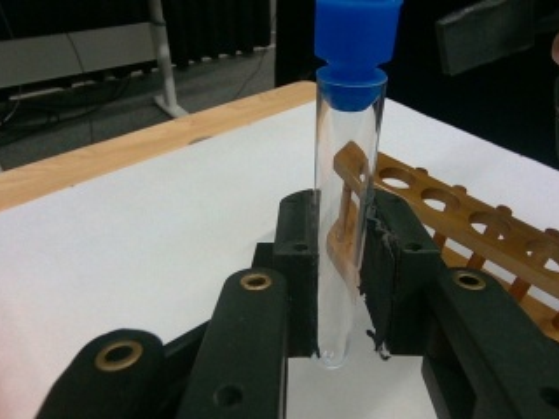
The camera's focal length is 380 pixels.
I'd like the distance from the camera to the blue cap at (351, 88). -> about 6.1 centimeters
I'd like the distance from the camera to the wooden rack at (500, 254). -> about 18.2 centimeters
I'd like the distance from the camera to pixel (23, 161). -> about 149.7 centimeters
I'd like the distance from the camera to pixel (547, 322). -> about 23.5 centimeters
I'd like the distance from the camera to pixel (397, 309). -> about 7.7 centimeters
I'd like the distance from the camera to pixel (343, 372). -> about 22.2 centimeters
